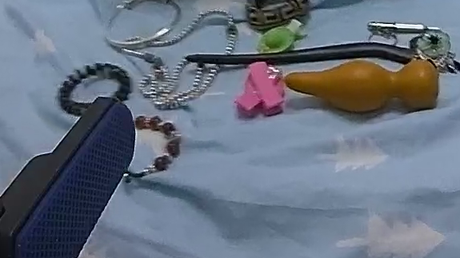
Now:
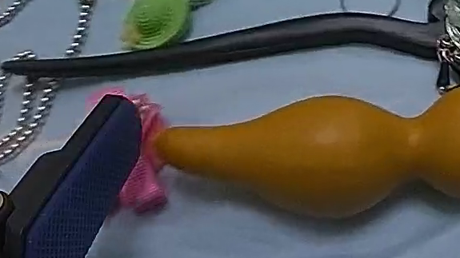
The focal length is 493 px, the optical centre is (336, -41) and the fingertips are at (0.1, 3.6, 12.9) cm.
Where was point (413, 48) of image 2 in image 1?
[401, 59]
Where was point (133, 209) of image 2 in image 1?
[265, 113]
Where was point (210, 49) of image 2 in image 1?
[302, 55]
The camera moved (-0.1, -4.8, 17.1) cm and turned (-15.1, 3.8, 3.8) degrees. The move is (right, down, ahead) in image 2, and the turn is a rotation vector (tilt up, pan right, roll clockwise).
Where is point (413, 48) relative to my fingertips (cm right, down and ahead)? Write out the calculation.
Match in image 1: (401, 59)
Lens distortion: small
Without the rotation = (401, 59) rotated by (15.1, -3.8, -3.8) degrees = (369, -76)
Disparity in y = -76 - 48 = -124 px
Pixels from centre = -76 - (-41) = -35 px
Depth = (focal length * move down - pixels from centre * move ahead) / disparity = (493 * (-4.8) - (-35) * 17.1) / (-124) = (-2366.4 - (-598.5)) / (-124) = -1767.9 / (-124) = 14.3 cm
Right of the camera = (x - centre x) * depth / focal length = (413 - 336) * 14.3 / 493 = 2.2 cm
Down from the camera = (y - centre y) * depth / focal length = (48 - (-41)) * 14.3 / 493 = 2.6 cm
From the fingertips = (right, down, depth) - fingertips = (2.2, 2.6, 14.3) - (0.1, 3.6, 12.9) = (2.1, -1.0, 1.4) cm
Between the fingers? no
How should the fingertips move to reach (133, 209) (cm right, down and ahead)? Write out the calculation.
Match in image 1: (265, 113)
Lens distortion: too large to triangulate
Estimated depth: about 10.9 cm
Right of the camera: about -5.3 cm
Down from the camera: about 6.6 cm
From the fingertips = (right, down, depth) - fingertips = (-5.3, 6.6, 10.9) - (0.1, 3.6, 12.9) = (-5.4, 3.0, -2.0) cm
Between the fingers? no
